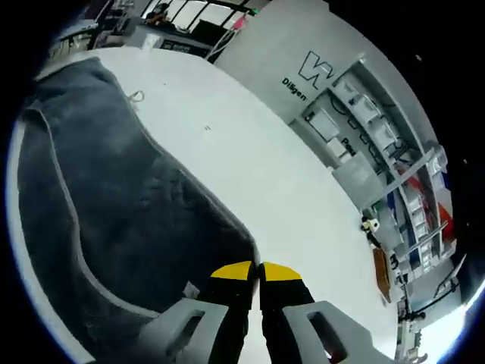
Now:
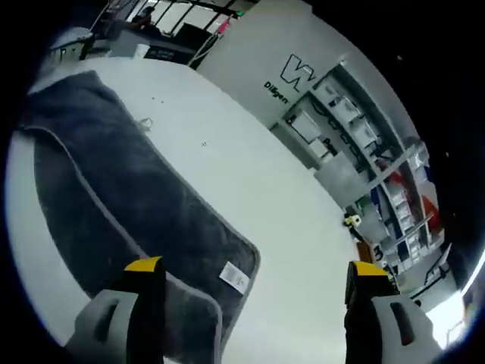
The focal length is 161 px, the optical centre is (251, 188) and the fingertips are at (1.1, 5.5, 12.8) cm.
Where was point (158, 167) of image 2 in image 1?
[138, 140]
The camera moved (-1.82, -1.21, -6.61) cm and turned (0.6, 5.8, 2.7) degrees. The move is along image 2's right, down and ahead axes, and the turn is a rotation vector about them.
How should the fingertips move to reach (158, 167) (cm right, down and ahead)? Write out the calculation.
Same point in image 1: (138, 140)
Lens distortion: too large to triangulate
Depth by eye ≈ 24.2 cm
Right of the camera ≈ -16.2 cm
Down from the camera ≈ -3.7 cm
Offset = (right, down, depth) − fingertips = (-16.2, -3.7, 24.2) − (1.1, 5.5, 12.8) = (-17.3, -9.2, 11.4) cm
Between the fingers? no
